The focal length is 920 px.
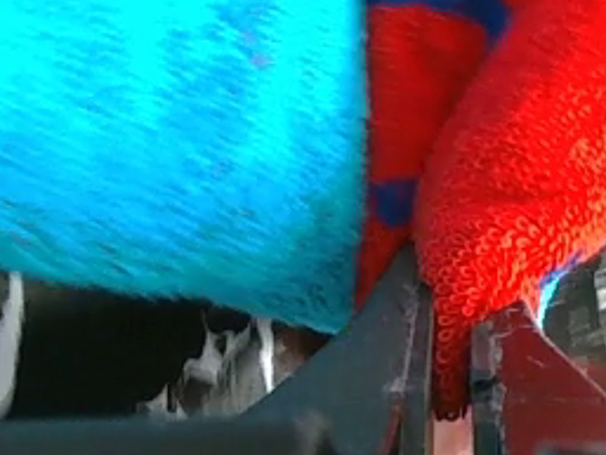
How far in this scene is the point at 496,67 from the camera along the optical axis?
0.122m

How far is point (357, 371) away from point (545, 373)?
19 millimetres

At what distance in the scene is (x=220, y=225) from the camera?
0.119m

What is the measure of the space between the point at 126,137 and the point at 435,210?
4.0cm

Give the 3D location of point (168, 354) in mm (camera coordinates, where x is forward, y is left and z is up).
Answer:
(125, 17, -16)

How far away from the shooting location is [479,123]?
11.9cm

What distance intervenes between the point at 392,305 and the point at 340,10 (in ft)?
0.144

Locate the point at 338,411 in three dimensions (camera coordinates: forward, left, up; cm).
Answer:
(8.2, -0.3, -1.6)

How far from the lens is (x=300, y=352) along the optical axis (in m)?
0.145

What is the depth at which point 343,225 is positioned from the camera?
0.436 ft

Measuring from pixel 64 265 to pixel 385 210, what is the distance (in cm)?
4.6

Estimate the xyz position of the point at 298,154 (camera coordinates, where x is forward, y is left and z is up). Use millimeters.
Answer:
(125, 0, 10)

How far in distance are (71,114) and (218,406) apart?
0.050 m

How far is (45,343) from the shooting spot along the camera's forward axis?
11.0cm

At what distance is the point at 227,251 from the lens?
121mm

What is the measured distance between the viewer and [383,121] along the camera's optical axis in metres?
0.134

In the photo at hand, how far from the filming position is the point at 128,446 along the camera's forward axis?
3.7 cm
